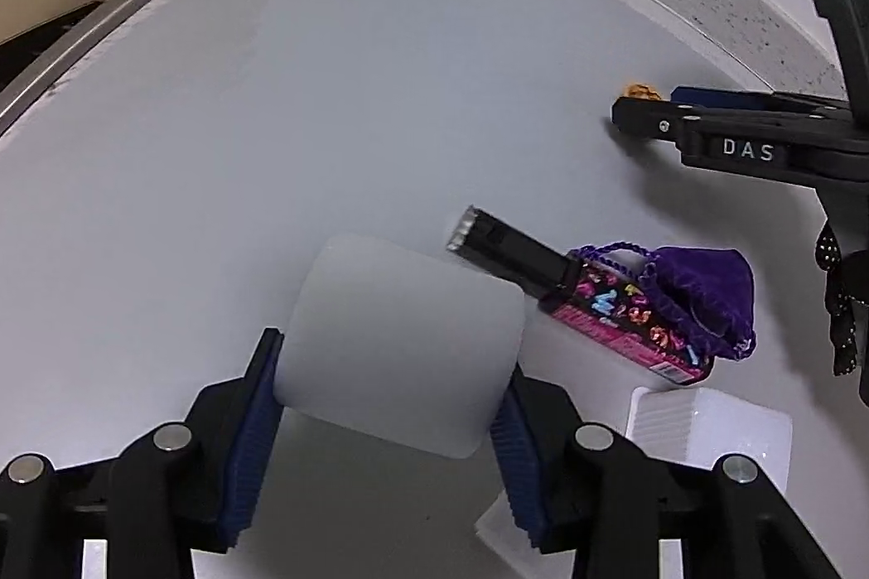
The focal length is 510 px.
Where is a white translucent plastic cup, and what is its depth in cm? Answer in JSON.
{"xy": [400, 343], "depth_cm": 9.8}
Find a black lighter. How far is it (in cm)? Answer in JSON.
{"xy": [508, 252], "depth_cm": 18.7}
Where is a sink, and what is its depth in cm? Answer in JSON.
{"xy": [65, 45], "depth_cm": 20.9}
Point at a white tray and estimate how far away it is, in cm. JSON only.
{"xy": [711, 430], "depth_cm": 14.7}
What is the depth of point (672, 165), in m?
0.256
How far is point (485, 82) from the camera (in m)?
0.253
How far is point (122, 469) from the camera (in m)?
0.062
